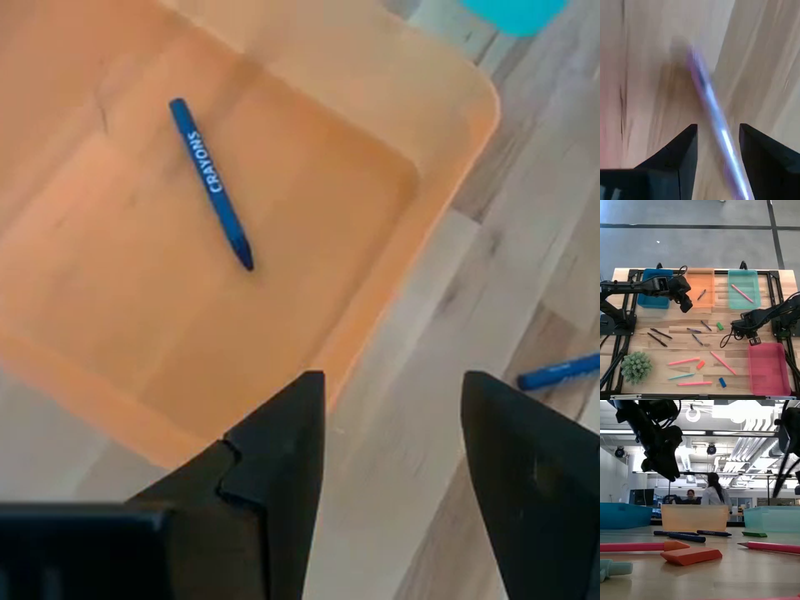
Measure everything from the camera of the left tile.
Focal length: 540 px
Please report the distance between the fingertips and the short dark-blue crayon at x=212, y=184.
17.2 cm

